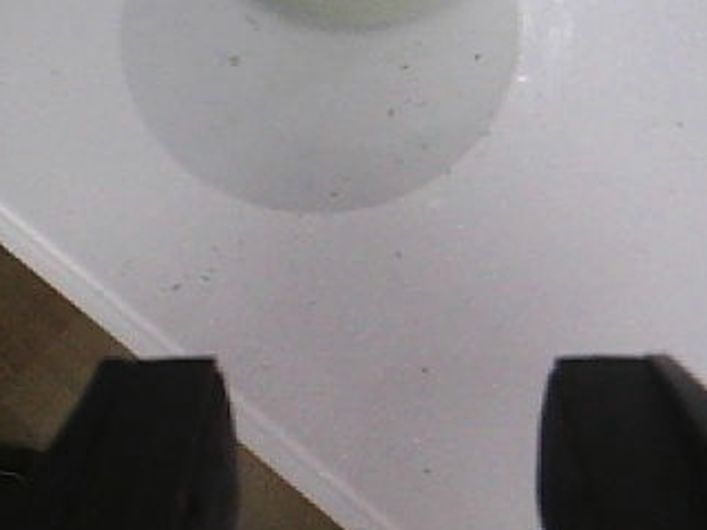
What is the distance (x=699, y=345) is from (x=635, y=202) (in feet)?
0.16

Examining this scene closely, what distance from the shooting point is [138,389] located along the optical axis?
10.4 centimetres

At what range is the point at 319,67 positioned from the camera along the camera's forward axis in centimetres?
36.2

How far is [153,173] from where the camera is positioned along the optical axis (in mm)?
353

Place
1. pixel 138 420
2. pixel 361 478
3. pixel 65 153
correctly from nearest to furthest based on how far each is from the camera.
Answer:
pixel 138 420 → pixel 361 478 → pixel 65 153

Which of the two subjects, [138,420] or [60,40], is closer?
[138,420]

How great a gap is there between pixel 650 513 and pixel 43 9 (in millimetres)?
326

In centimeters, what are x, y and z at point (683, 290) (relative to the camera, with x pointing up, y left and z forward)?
(-0.8, -10.3, 34.3)

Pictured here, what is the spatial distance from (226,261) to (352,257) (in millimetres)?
40

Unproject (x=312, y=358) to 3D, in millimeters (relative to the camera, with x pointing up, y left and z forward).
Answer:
(-28, 12, 338)

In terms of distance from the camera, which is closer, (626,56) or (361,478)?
(361,478)

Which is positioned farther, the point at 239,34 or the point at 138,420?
the point at 239,34

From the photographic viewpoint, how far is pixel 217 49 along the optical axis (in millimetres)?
364

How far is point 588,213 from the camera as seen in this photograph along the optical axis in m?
0.35

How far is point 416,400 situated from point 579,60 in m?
0.13

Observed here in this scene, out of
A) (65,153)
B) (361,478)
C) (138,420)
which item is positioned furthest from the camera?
(65,153)

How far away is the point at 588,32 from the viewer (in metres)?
0.37

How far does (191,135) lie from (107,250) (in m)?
0.05

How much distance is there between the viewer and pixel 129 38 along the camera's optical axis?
0.37 meters

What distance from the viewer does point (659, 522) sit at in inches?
3.52

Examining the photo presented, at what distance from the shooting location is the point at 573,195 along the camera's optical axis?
0.35m

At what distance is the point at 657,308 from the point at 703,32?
9.9 cm

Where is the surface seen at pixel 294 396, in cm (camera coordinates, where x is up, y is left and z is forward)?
(-3.9, 1.8, 33.5)
